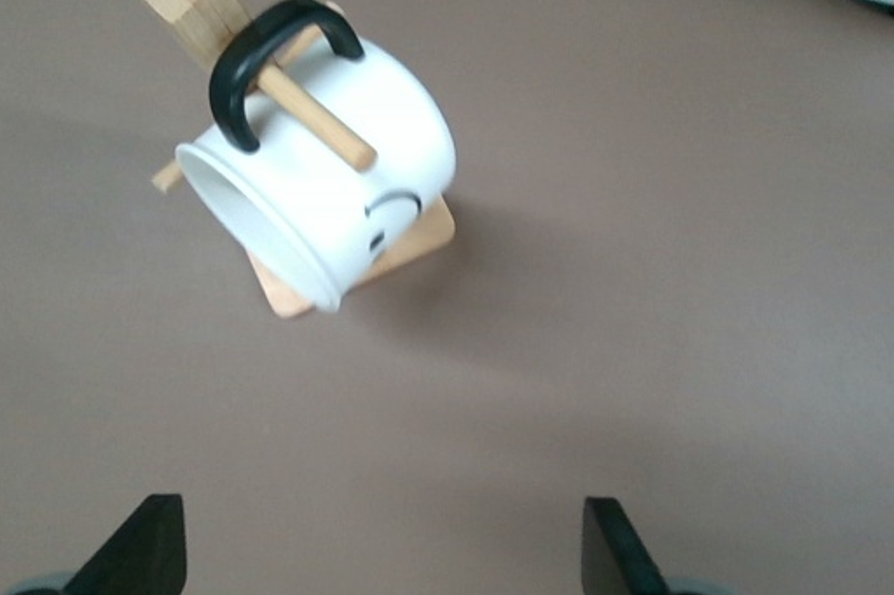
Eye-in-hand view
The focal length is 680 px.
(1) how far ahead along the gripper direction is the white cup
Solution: Roughly 10.7 centimeters ahead of the tips.
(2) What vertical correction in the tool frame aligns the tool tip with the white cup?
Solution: You need 7.6 centimeters up.
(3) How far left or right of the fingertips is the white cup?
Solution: Estimate: 3.2 centimeters to the left.
